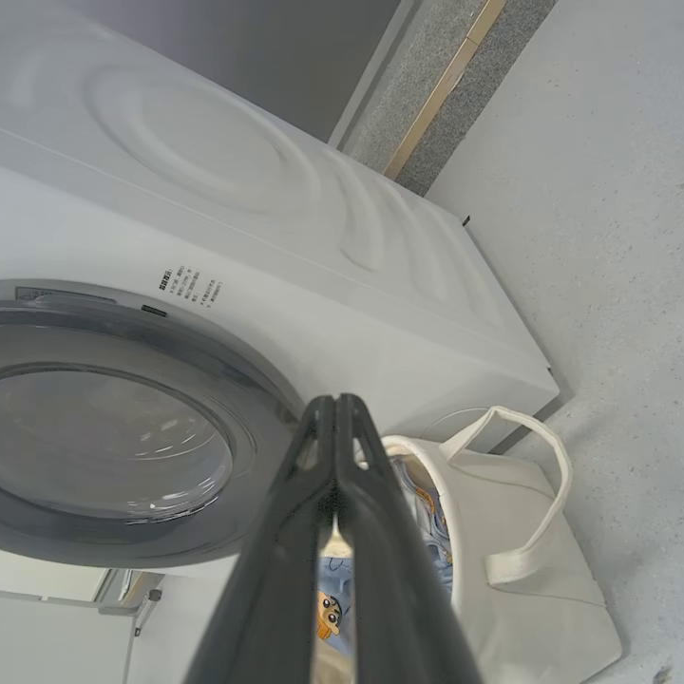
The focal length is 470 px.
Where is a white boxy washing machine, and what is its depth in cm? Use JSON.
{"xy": [71, 267], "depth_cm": 36.9}
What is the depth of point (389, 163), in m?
0.993
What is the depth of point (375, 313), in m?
0.444
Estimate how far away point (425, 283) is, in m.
0.558
